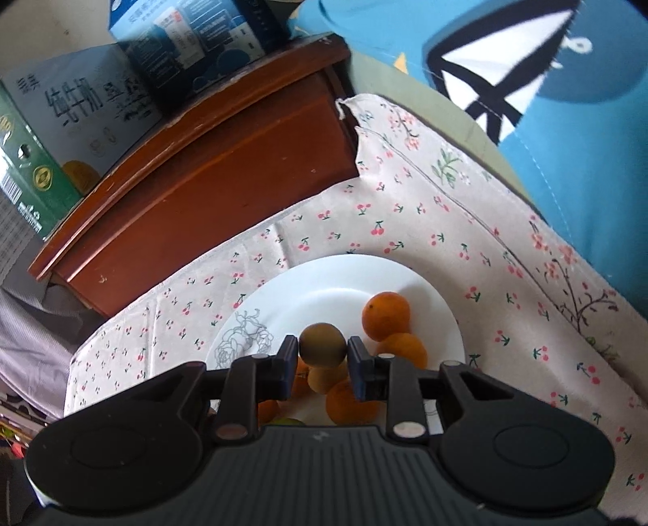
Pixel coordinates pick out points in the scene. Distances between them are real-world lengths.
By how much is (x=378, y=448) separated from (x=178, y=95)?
1.874 feet

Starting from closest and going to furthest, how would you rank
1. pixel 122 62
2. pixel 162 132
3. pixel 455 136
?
1. pixel 455 136
2. pixel 162 132
3. pixel 122 62

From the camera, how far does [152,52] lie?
35.1 cm

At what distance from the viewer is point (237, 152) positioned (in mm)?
286

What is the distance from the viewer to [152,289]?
1.209ft

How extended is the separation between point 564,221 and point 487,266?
96 millimetres

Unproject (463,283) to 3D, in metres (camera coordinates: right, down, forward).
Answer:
(0.106, 0.009, 0.204)

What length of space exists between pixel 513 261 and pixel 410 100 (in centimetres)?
12.3

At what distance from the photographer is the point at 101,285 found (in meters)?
0.341

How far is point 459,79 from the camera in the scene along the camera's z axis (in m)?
0.111

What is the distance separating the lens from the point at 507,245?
0.490ft

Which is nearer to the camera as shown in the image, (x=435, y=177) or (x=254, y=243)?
(x=435, y=177)

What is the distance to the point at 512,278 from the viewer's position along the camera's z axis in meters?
0.156

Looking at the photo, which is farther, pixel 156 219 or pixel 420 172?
pixel 156 219

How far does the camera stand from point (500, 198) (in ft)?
0.424

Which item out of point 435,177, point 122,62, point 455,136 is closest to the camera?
point 455,136

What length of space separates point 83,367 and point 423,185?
531 mm

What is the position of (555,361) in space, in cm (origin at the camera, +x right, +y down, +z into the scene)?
(14.2, 5.4, 13.4)

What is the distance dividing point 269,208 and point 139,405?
304mm

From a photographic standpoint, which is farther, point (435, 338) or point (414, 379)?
point (435, 338)

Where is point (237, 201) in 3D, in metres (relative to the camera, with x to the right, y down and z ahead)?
(-0.093, -0.080, 0.327)

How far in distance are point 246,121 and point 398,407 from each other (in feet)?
0.937

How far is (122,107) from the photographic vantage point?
13.42 inches
